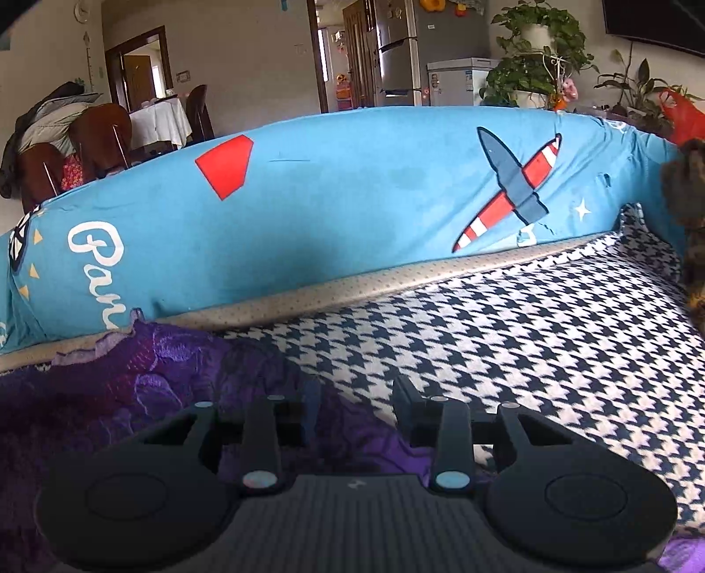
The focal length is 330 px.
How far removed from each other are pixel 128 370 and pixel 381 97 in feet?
8.88

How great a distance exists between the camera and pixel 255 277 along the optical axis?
1.029 feet

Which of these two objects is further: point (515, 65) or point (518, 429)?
point (515, 65)

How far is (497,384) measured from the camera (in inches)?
8.41

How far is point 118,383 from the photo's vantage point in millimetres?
222

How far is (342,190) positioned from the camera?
300 millimetres

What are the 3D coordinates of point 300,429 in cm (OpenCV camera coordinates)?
(-1.5, 3.3, 8.5)

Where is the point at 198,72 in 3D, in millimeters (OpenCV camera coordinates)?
(-1801, -2681, 2735)

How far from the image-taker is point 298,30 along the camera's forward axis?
2.71 meters

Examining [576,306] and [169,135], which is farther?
[169,135]

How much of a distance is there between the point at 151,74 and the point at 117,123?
2.92m

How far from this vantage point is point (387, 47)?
69.76 inches

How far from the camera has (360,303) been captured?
1.012 ft

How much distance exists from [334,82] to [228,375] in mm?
4349

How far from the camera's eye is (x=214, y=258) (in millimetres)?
302

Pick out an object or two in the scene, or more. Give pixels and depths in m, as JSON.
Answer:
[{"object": "long blue printed cushion", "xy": [353, 199], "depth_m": 0.304}, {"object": "houndstooth cover", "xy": [529, 331], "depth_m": 0.247}]

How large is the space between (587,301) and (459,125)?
0.22 metres

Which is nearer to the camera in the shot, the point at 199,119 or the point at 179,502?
the point at 179,502
